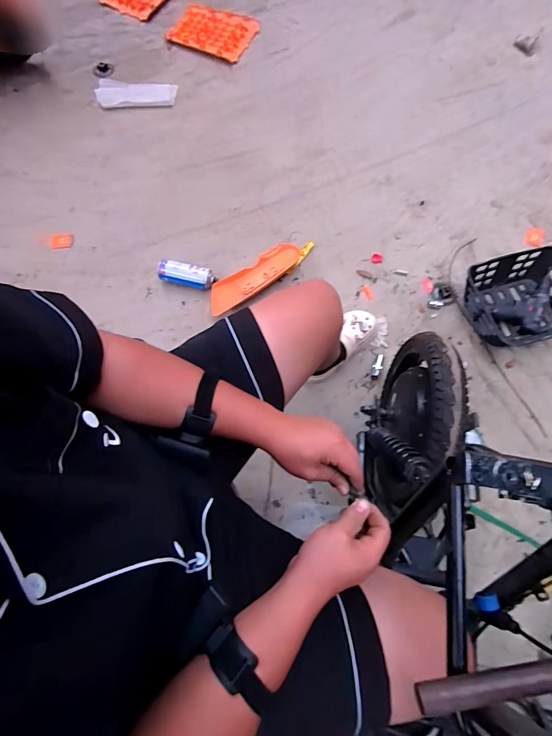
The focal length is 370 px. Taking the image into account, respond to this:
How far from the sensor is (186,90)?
1531 millimetres

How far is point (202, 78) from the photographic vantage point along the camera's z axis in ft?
5.06

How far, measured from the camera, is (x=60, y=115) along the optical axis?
140.8cm

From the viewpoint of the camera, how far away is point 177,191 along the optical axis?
132.6 cm

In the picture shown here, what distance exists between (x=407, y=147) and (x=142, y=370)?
1.56 meters

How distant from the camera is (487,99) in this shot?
5.150 feet

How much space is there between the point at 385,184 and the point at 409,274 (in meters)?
0.42

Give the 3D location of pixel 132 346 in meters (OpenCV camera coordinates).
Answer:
(-0.172, -0.026, 0.437)

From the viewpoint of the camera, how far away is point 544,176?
4.708ft

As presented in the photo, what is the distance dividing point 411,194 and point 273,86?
77.4 cm

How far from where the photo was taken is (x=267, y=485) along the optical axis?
3.335 ft

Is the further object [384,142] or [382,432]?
[384,142]

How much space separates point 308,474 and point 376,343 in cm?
78.9

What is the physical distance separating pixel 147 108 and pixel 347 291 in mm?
1112

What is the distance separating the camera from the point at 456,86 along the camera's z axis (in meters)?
1.59

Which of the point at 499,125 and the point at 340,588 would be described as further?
the point at 499,125

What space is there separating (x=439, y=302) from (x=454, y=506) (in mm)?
954

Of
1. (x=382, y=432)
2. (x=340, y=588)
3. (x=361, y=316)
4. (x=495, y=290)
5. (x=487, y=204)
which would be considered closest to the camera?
(x=340, y=588)

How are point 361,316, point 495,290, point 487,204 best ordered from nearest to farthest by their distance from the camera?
point 361,316
point 495,290
point 487,204

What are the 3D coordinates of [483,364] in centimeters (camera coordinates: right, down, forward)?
(65.6, -1.1, 115.6)

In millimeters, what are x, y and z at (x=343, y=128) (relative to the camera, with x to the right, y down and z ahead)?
(276, -977, 1459)

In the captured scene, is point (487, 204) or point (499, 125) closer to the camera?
point (487, 204)

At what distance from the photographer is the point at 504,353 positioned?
3.844ft
